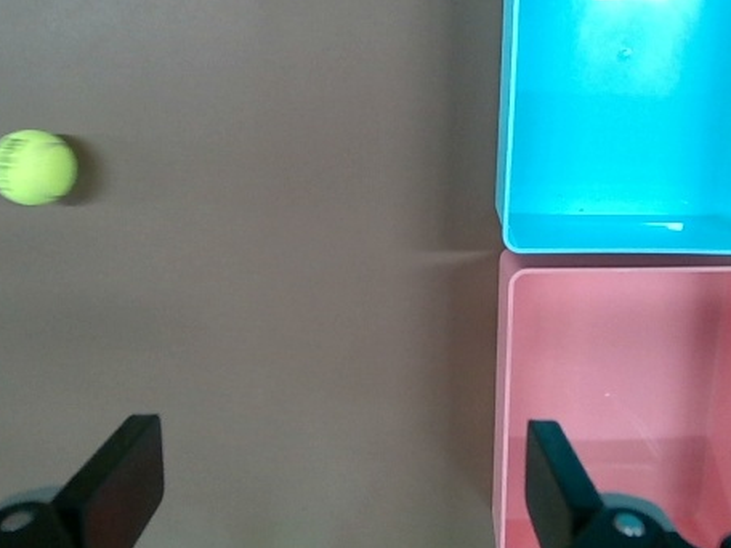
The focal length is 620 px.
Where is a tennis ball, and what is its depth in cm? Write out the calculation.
Location: (31, 165)
Opposite edges: (31, 130), (31, 204)
Span in pixels = 204 − 130 = 74 px
Real span ≈ 6.6 cm
Distance from the camera = focal length × real span / span in pixels = 620 × 6.6 / 74 = 55.3 cm
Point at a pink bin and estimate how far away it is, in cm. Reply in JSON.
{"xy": [659, 364], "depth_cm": 62.3}
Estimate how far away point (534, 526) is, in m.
0.139
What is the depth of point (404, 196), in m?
0.589
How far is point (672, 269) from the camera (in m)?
0.498
